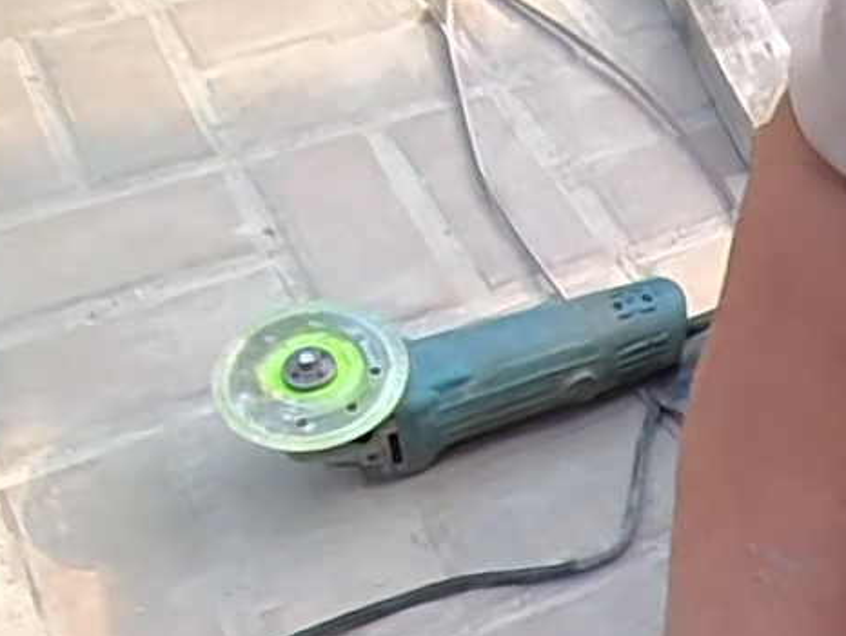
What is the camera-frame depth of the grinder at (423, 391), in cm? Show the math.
Edges: (213, 395), (681, 358)
Physical size across the line of sight ≈ 27.8 cm
Size in pixels = √((681 − 213)² + (395 − 358)²) = 469 px
Focal length ≈ 1160 px
Depth = focal length × physical size / size in pixels = 1160 × 27.8 / 469 = 68.8 cm
